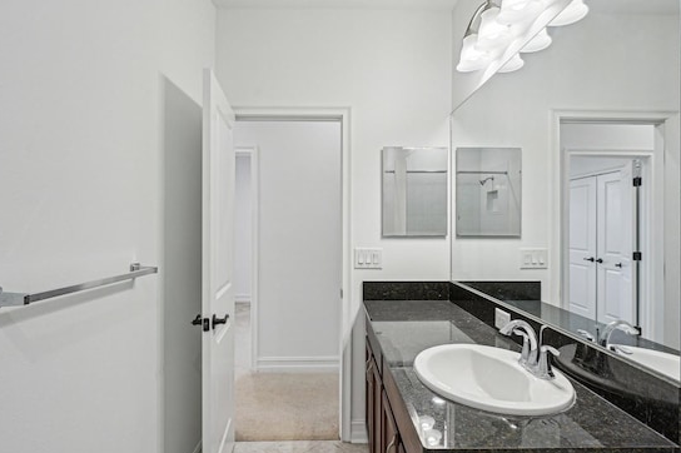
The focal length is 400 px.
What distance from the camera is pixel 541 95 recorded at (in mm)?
1519

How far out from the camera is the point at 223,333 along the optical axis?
2.05 meters

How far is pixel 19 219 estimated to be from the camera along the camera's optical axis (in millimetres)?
896

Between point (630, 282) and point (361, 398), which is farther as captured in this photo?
point (361, 398)

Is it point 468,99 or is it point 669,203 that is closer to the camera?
point 669,203

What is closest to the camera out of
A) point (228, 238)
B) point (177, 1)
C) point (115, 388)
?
point (115, 388)

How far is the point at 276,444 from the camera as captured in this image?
2.42 m

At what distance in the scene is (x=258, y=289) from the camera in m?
3.62

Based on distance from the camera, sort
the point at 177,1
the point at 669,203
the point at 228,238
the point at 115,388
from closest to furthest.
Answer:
the point at 669,203 → the point at 115,388 → the point at 177,1 → the point at 228,238

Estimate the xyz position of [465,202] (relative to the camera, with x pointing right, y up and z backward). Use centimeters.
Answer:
(71, 14, -229)

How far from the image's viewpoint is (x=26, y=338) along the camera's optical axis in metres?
0.92

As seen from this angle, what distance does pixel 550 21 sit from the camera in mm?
1440

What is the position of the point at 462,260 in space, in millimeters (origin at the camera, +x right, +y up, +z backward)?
(702, -197, -2300)

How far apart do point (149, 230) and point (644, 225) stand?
1.64 metres

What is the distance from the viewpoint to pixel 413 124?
246cm

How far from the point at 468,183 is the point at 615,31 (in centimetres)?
114

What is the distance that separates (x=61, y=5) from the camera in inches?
40.8

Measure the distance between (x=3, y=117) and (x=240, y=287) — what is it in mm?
6330

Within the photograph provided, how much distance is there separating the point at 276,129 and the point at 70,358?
2.88 metres

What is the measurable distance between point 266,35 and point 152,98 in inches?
43.9

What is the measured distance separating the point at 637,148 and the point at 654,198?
15 cm

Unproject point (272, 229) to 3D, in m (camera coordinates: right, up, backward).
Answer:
(-0.62, -0.03, -3.66)
